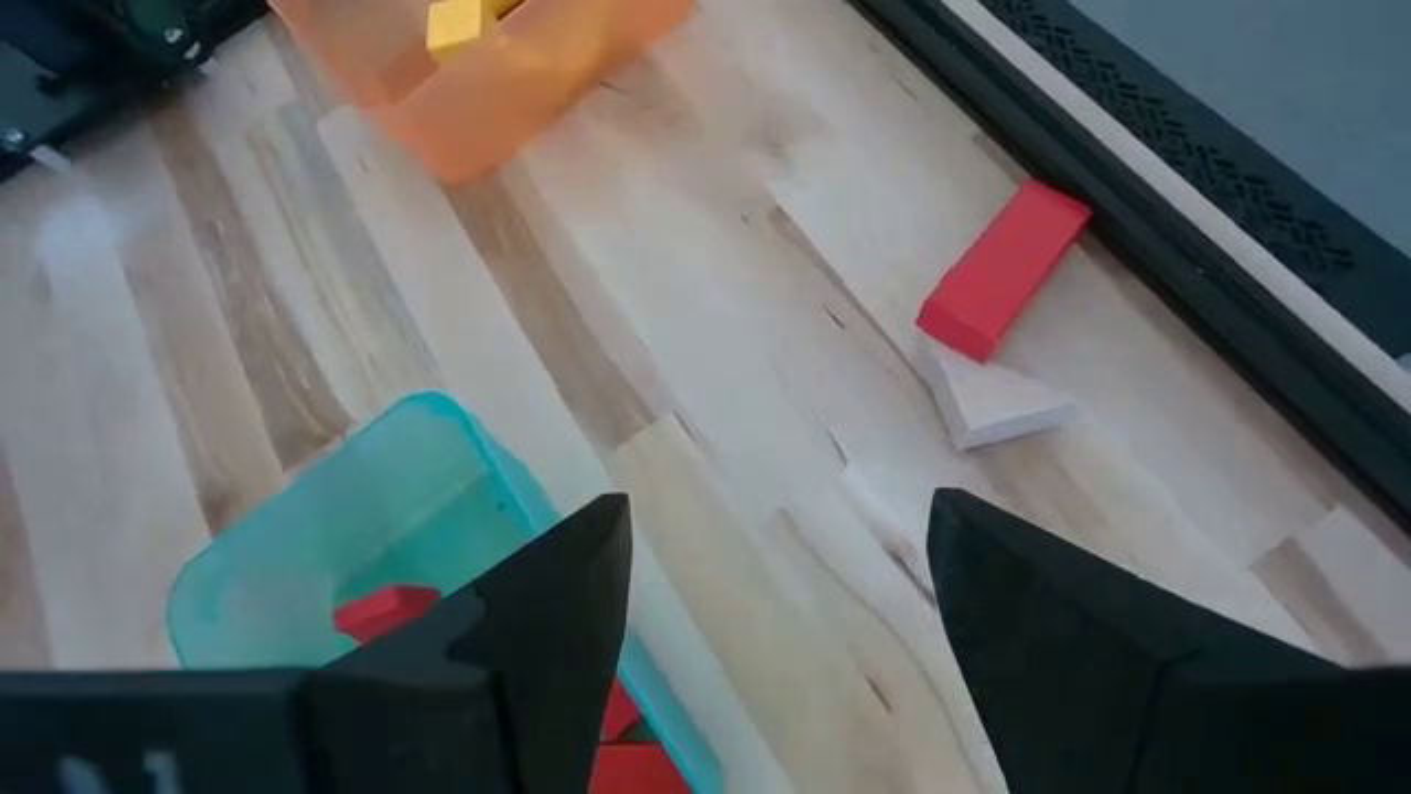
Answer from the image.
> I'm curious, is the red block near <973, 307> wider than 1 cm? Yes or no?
Yes.
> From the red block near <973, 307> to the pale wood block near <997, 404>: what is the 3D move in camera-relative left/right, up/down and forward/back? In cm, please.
Right by 0.8 cm / down by 3.5 cm / back by 0.2 cm.
